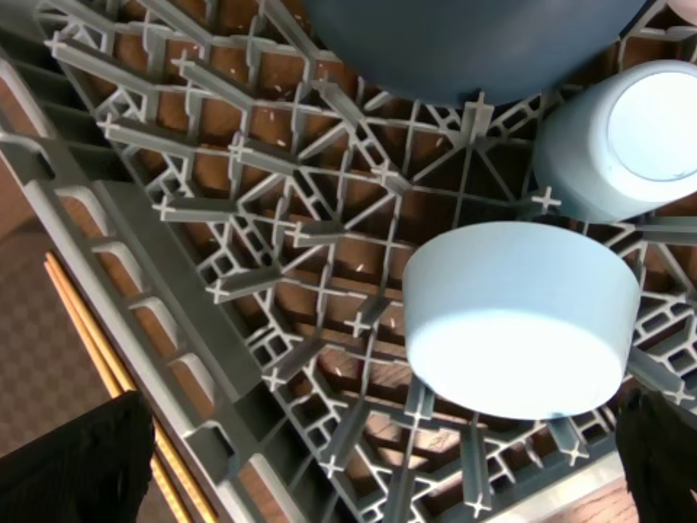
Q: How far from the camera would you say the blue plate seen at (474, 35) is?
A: 19.7 centimetres
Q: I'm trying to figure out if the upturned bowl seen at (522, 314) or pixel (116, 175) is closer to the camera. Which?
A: the upturned bowl seen at (522, 314)
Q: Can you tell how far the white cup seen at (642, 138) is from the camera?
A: 18.2 centimetres
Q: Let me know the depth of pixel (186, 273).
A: 32.1 centimetres
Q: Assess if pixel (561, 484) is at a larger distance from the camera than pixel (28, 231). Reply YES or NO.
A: NO
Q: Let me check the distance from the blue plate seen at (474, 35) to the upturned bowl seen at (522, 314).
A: 11.9 centimetres
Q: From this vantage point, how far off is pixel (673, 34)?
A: 25.9 centimetres
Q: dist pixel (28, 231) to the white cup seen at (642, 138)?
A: 41.5 centimetres
